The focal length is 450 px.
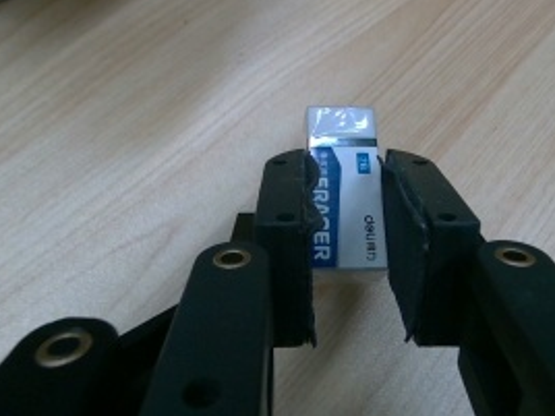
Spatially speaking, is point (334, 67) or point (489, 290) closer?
point (489, 290)

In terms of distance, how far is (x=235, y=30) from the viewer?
0.15 meters

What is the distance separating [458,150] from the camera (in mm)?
134

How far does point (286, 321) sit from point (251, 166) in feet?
0.19

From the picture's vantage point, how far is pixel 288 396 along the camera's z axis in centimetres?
10.7

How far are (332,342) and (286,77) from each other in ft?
0.27

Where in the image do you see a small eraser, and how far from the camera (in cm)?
(346, 195), 10.6 cm

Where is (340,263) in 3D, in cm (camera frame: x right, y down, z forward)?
(1.4, 1.2, 9.8)

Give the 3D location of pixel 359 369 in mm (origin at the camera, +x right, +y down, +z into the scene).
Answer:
(20, 39, 109)

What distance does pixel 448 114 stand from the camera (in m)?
0.14

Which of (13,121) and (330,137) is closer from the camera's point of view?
(330,137)

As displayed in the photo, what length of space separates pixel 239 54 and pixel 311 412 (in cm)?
11.0

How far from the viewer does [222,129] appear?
0.450ft

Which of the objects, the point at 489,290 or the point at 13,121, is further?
the point at 13,121

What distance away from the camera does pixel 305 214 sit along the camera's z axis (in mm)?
85

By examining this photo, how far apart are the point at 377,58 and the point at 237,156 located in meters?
0.06

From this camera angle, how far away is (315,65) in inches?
5.81

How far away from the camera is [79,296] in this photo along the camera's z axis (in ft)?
0.38
